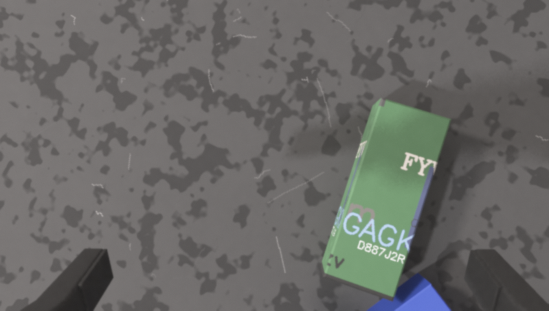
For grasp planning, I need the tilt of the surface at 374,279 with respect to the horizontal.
approx. 0°

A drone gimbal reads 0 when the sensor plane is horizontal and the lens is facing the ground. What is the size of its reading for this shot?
approx. 5°

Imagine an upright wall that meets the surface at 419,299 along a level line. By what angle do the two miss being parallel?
approx. 89°

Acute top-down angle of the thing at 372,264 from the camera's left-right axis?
approx. 72°

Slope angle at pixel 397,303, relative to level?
approx. 89°

